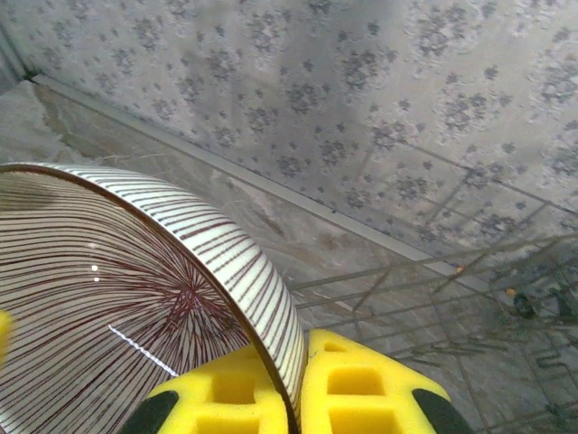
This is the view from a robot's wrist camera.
Between the point at <424, 326> and the point at <74, 131>, the one closer to the camera is the point at <424, 326>.
From the lens, the point at <50, 129> is about 22 in away.
As far as I can tell, the point at <317, 289> is 19 in from the camera.
The scene depth at the point at <195, 180> is 22 in.
Seen from the camera, the point at <334, 249> lies at a depth of 20 in.
From the viewpoint of this photo, the point at <529, 293> is 19 in away.
The point at <529, 293> lies at a distance from the point at <334, 249> of about 11 in.
The straight-line distance between the point at <317, 289> and the point at <195, 180> is 10 in.
